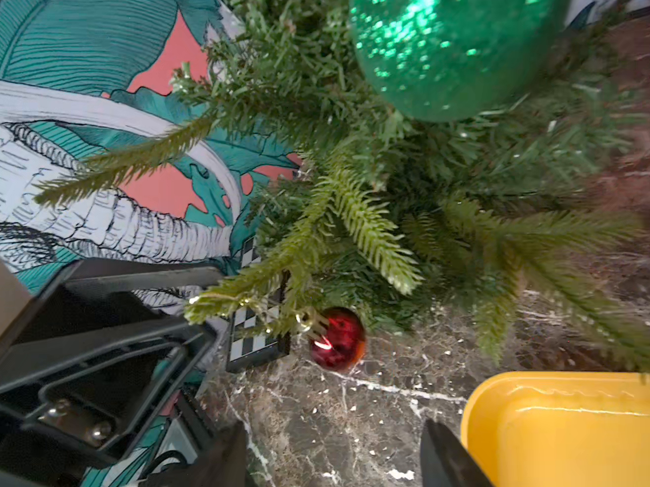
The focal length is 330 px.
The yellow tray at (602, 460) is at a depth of 10.5 in.
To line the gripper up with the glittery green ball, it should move 1.2 in right and 3.9 in up.
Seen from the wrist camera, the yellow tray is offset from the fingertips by 8.6 in right.
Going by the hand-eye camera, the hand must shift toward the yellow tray down.
